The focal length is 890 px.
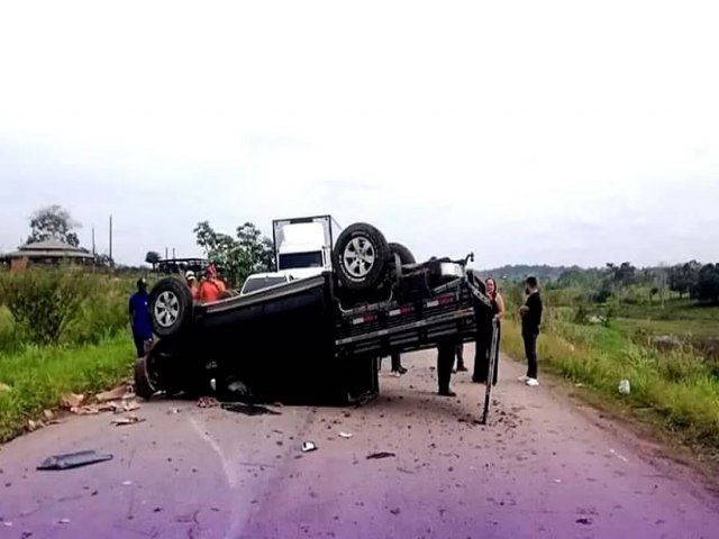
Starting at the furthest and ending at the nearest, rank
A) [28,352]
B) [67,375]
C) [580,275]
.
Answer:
[580,275], [28,352], [67,375]

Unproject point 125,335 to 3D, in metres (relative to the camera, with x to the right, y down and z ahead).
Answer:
(-5.36, 1.50, 20.39)

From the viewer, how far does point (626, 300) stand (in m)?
48.9

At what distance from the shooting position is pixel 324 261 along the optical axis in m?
26.9

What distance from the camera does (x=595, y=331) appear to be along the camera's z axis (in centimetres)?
2767

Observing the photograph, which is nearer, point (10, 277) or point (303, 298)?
point (303, 298)

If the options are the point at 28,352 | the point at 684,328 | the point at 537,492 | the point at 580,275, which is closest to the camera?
the point at 537,492

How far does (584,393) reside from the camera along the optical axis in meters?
13.9

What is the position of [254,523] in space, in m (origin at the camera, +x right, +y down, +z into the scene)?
(-0.69, 1.66, 5.83)

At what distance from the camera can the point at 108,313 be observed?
70.3 feet

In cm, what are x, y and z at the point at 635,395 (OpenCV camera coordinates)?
(403, 185, 1304)

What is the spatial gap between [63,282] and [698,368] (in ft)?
40.7

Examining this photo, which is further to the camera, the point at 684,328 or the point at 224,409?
the point at 684,328

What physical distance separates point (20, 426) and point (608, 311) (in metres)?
28.6

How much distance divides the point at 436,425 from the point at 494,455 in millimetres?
1839

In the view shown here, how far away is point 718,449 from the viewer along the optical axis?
923 centimetres

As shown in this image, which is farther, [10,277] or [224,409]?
[10,277]

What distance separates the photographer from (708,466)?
27.6 feet

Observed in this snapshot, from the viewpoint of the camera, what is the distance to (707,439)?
383 inches

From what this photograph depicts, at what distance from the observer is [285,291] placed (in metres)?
11.7

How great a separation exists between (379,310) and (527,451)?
321 cm

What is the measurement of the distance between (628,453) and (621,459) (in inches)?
17.6

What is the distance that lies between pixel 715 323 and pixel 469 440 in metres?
29.7
